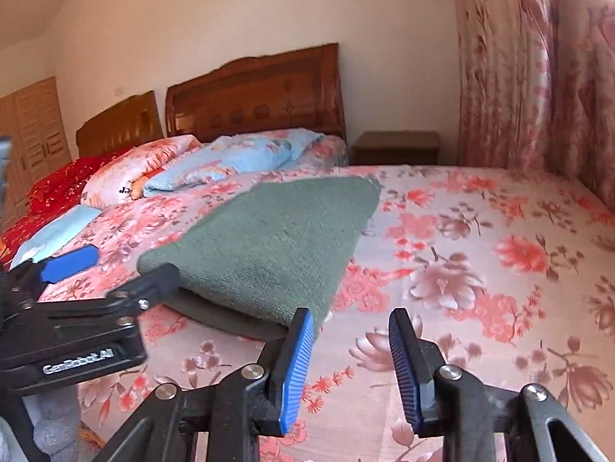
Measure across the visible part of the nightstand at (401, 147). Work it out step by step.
True span: about 46.5 cm
Edges: (352, 148), (439, 147)
Span in the image = sqrt((439 - 352)^2 + (148 - 147)^2) = 87 px
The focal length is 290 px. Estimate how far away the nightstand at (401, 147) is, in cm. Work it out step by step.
Depth = focal length * true span / span in the image = 290 * 46.5 / 87 = 155.0 cm
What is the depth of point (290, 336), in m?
0.095
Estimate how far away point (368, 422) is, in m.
0.175
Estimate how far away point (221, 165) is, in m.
1.019
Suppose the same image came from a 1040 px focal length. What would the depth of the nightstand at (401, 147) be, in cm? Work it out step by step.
Depth = focal length * true span / span in the image = 1040 * 46.5 / 87 = 555.9 cm
